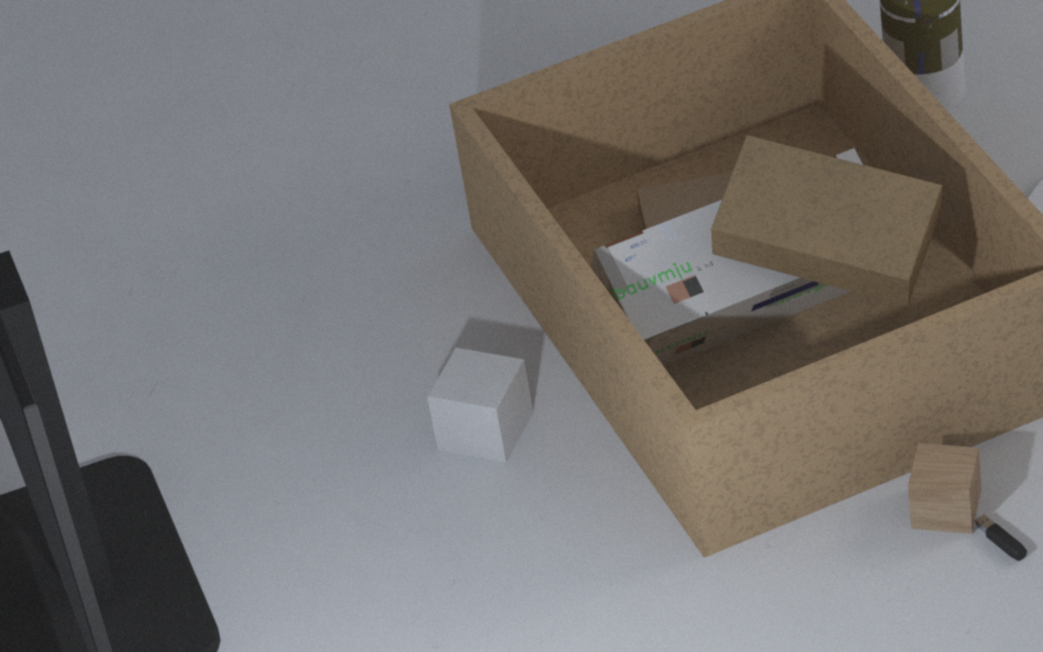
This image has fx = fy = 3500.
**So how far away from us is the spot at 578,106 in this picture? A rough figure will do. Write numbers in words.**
Two hundred fifty-nine centimetres

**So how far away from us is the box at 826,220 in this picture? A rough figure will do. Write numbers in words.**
Two hundred forty-one centimetres

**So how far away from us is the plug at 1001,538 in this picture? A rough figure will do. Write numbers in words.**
Two hundred thirty-one centimetres

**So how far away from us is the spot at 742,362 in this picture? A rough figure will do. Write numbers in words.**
Two hundred forty-eight centimetres

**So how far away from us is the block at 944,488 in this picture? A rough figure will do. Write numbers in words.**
Two hundred thirty-one centimetres

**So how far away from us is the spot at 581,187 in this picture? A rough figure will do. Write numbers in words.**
Two hundred sixty-four centimetres

